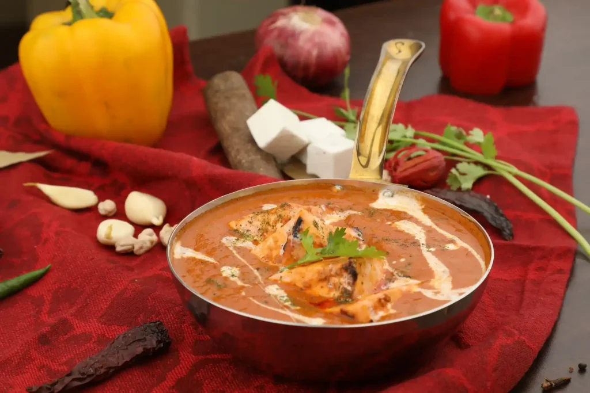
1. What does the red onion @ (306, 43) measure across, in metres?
Roughly 0.064 m.
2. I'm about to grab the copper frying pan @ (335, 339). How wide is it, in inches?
Roughly 5.3 in.
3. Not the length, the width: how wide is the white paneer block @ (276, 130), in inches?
Roughly 1.1 in.
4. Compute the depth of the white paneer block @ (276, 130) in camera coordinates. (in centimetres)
Roughly 56.9 cm.
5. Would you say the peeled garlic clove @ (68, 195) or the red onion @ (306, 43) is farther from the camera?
The red onion.
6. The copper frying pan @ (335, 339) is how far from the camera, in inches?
Roughly 14.5 in.
